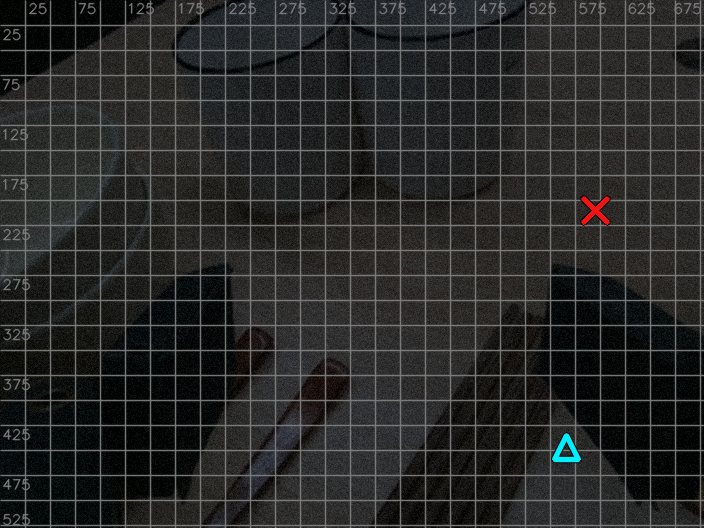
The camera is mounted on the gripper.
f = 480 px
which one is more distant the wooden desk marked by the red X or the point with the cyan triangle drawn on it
The wooden desk marked by the red X.
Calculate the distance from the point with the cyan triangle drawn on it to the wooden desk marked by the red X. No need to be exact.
Approximately 130 mm.
